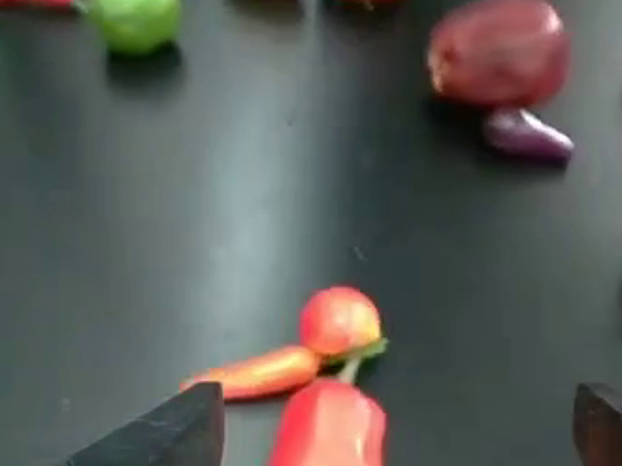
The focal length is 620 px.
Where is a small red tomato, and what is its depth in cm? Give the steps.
Pixel: (342, 321)
Edge pixels: (300, 331), (376, 309)
Apparent size = √((376 − 300)² + (331 − 309)²) = 79 px
Real size ≈ 3.2 cm
Distance = focal length × real size ÷ apparent size = 620 × 3.2 ÷ 79 = 25.1 cm
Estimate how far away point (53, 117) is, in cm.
33.2
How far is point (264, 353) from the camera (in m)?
0.262
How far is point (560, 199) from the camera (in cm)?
34.1
